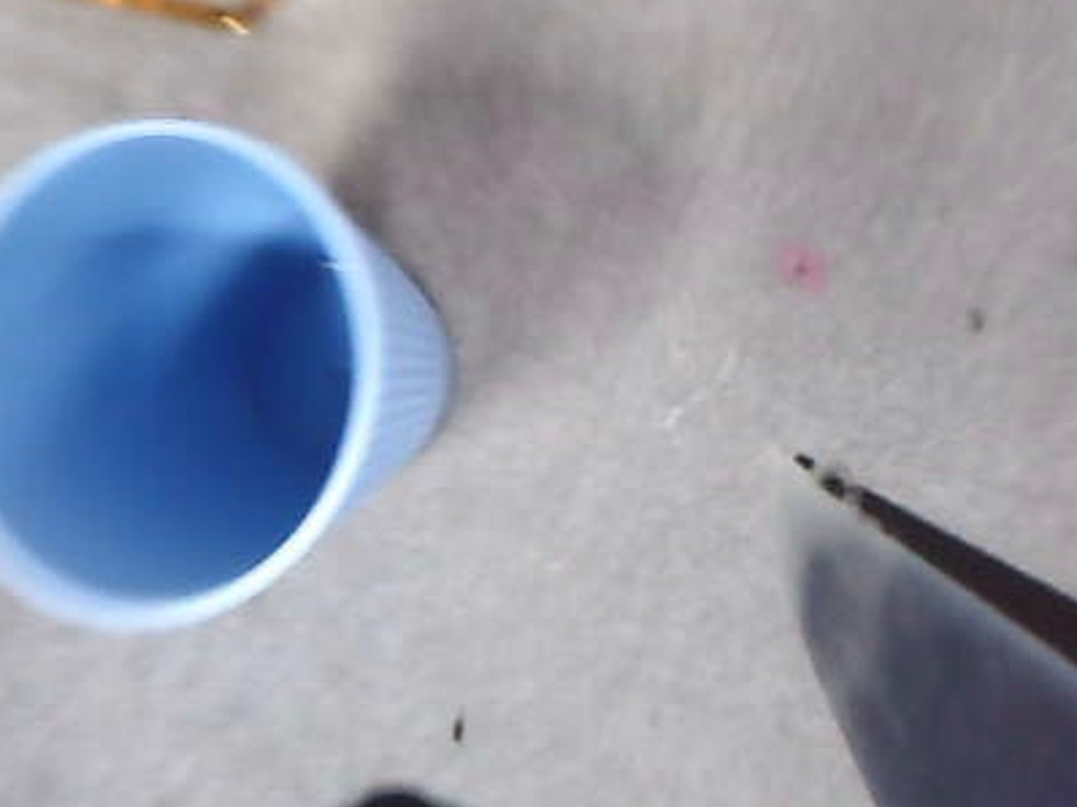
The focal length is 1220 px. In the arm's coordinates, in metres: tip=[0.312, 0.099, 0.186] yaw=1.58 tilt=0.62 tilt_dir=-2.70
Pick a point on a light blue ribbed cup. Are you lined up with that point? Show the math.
Light blue ribbed cup: at (177, 364)
Spot straight below the gripper: (588, 506)
Offset right in the image ~ -0.091 m
Offset up in the image ~ 0.031 m
Image right, in the arm's axes = (cos(yaw), sin(yaw)) = (cos(1.58), sin(1.58)) = (-0.009, 1.000)
Image up, in the arm's axes = (-sin(yaw), cos(yaw)) = (-1.000, -0.009)
Move = offset right * image right + offset up * image up = -0.091 * (-0.009, 1.000) + 0.031 * (-1.000, -0.009) = (-0.030, -0.091) m
New position = tip + move = (0.312, 0.099) + (-0.030, -0.091) = (0.282, 0.008) m
Distance to move = sqrt((-0.030)**2 + (-0.091)**2) = 0.096 m
Lined up (within 0.02 m)? 0.096 >= 0.02, so no
